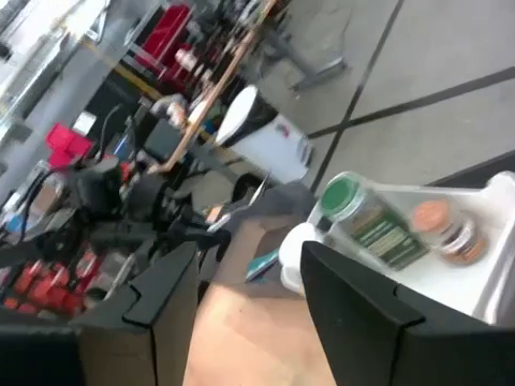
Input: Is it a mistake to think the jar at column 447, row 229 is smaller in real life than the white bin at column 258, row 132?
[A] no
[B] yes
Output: A
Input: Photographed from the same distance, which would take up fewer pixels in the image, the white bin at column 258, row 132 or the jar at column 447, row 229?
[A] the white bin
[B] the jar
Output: B
